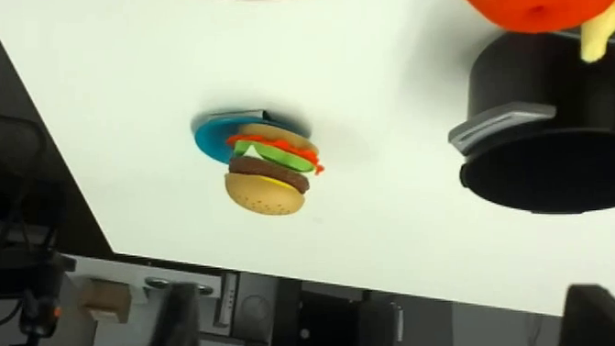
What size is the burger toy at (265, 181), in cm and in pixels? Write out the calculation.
True size ≈ 7.1 cm
Edges: (256, 212), (283, 129)
Apparent size = √((283 − 256)² + (212 − 129)²) = 87 px
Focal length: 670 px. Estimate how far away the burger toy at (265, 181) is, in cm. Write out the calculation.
Depth = focal length × true size ÷ apparent size = 670 × 7.1 ÷ 87 = 54.7 cm
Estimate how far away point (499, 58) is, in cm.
39.0
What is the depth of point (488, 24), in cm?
41.1
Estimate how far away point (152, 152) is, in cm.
65.7
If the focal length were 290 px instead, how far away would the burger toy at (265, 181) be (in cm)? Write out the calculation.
Depth = focal length × true size ÷ apparent size = 290 × 7.1 ÷ 87 = 23.7 cm
